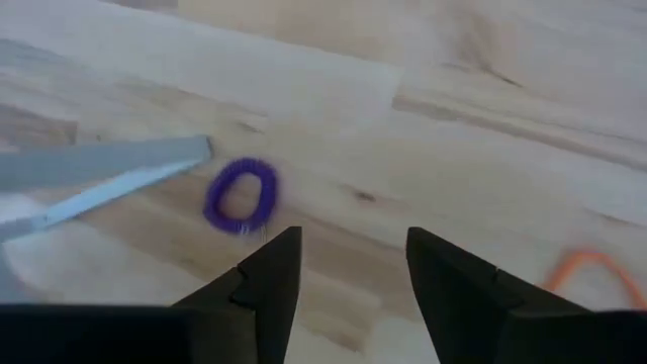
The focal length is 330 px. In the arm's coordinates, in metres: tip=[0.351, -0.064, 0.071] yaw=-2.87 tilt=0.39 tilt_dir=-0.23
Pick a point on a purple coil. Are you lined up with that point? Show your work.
Purple coil: at (246, 166)
Where the gripper would land: (392, 192)
Error right in the image ≈ -0.092 m
Error up in the image ≈ 0.012 m
Image right, in the arm's axes = (cos(yaw), sin(yaw)) = (cos(-2.87), sin(-2.87)) = (-0.963, -0.268)
Image up, in the arm's axes = (-sin(yaw), cos(yaw)) = (0.268, -0.963)
Move = error right · image right + error up · image up = -0.092 · (-0.963, -0.268) + 0.012 · (0.268, -0.963) = (0.092, 0.013) m
Target = tip + move = (0.351, -0.064) + (0.092, 0.013) = (0.443, -0.051) m
Distance to move = √(0.092² + 0.013²) = 0.093 m
Lined up (within 0.02 m)? 0.093 ≥ 0.02, so no
